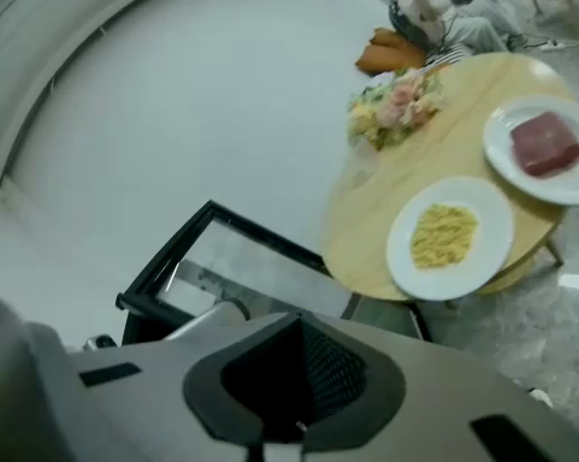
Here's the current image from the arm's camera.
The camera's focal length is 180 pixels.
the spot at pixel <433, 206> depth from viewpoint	186 mm.
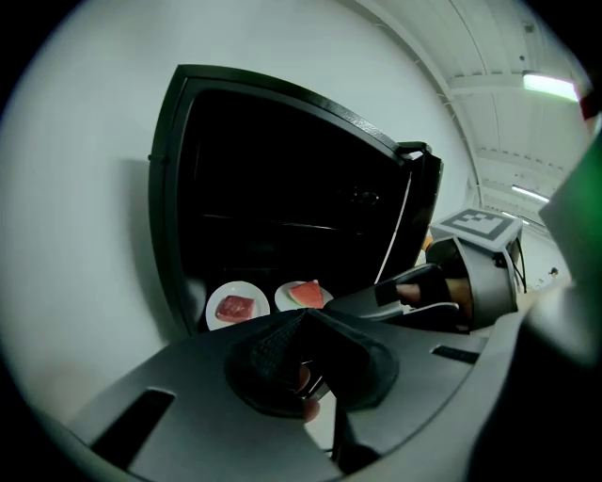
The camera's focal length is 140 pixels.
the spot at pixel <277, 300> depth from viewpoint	310 mm.
